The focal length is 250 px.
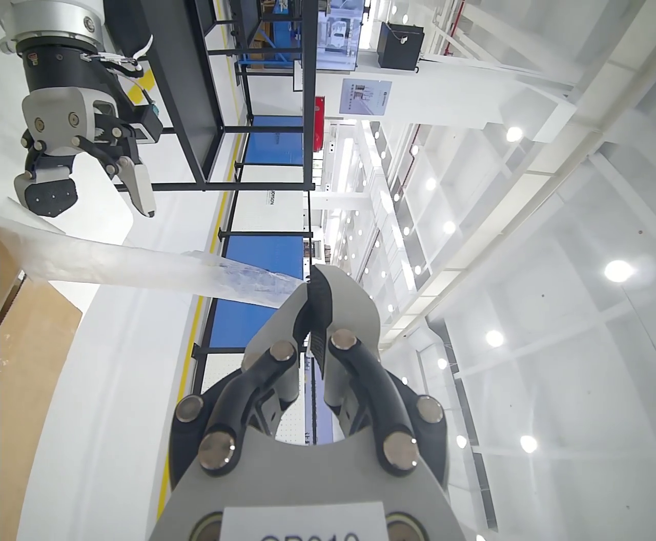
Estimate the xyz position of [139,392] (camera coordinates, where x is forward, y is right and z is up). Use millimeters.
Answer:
(1587, -1122, -756)

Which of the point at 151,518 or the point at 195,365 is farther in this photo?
the point at 195,365

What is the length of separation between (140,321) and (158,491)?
1241 mm

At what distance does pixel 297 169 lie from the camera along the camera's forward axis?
9.118ft

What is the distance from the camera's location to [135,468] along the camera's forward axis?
1.516 meters

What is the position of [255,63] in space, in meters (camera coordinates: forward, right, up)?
(2.600, -0.647, 2.351)

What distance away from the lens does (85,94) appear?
19.2 cm

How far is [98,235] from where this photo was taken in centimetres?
53.7

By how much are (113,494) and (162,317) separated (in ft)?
3.446

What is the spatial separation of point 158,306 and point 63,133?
6.127 feet

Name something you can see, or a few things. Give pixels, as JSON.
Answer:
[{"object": "bag", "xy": [154, 267]}]

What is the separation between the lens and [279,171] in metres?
2.789

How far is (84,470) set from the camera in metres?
1.148

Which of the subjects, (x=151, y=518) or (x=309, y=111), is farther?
(x=151, y=518)

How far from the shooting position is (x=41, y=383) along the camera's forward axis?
0.260 metres

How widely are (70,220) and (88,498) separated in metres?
1.542

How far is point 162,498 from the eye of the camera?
1.769 m

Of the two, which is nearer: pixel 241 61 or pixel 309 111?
pixel 309 111
